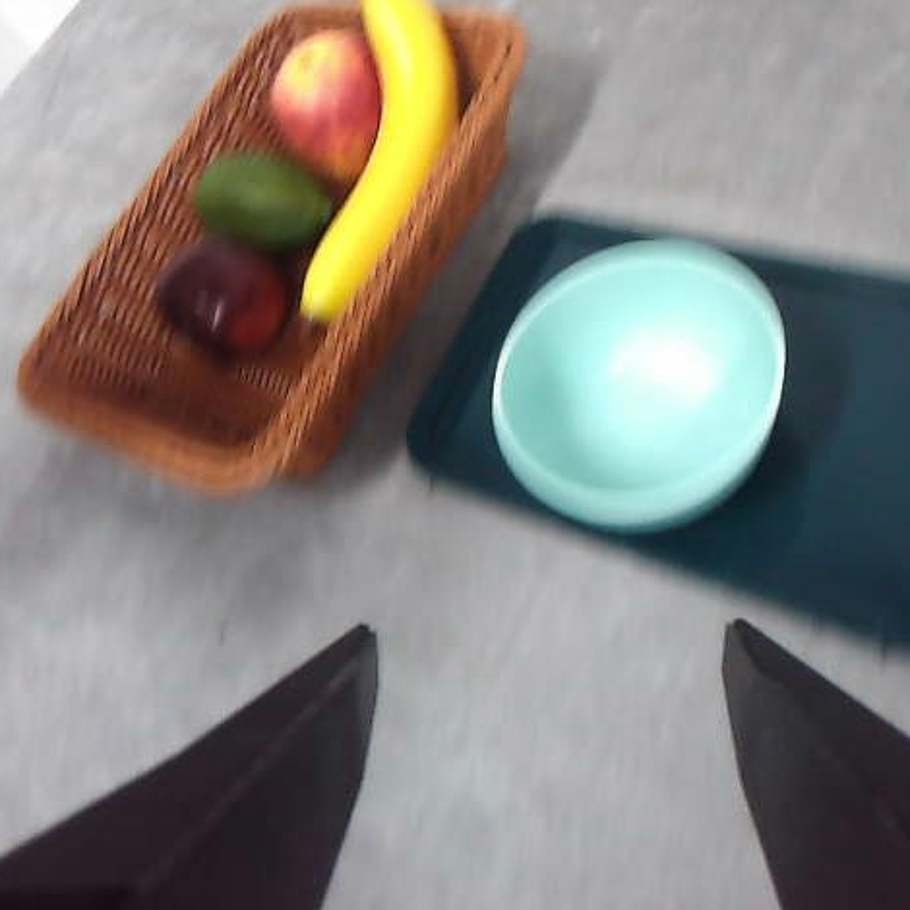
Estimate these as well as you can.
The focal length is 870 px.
<question>In the displayed image, does the red-and-yellow apple lie down or up relative to the plum?</question>
<answer>up</answer>
<question>Answer left or right: which side of the banana is the hand on in the photo?</question>
<answer>right</answer>
<question>Would a person carrying the banana over to the plum have to move it toward the right or the left side of the photo?</question>
<answer>left</answer>
<question>In the direction the gripper is pointing, would moving 800 mm leave the fingertips short of the plum?</question>
<answer>no</answer>
